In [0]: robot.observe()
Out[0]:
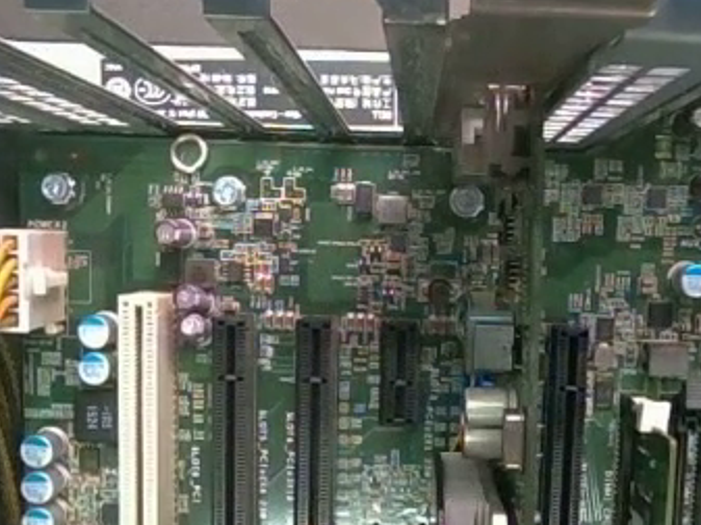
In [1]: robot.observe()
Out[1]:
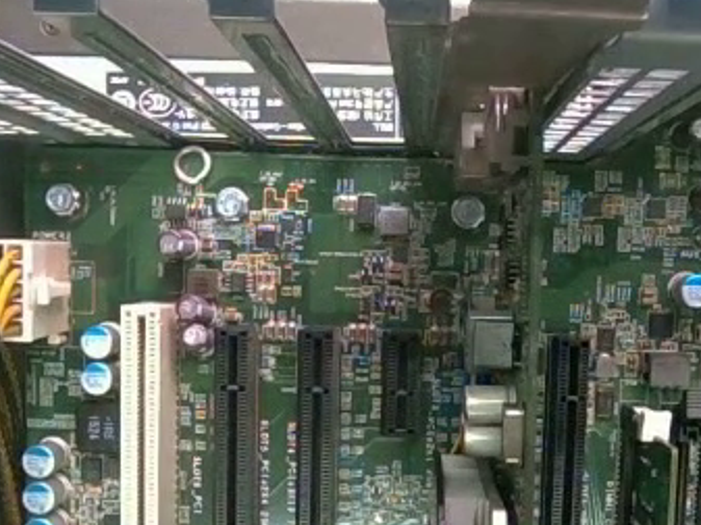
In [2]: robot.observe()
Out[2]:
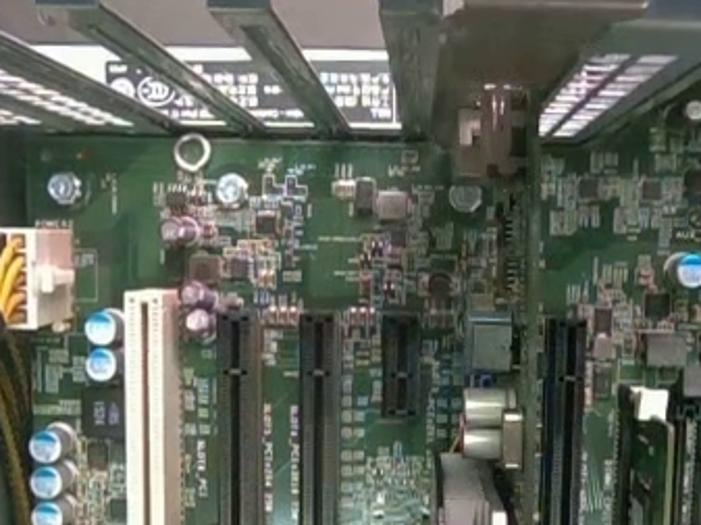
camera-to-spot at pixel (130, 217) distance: 0.213m
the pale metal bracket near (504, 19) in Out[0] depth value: 0.097m
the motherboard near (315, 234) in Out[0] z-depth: 0.206m
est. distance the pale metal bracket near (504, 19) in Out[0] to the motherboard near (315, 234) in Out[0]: 0.114m
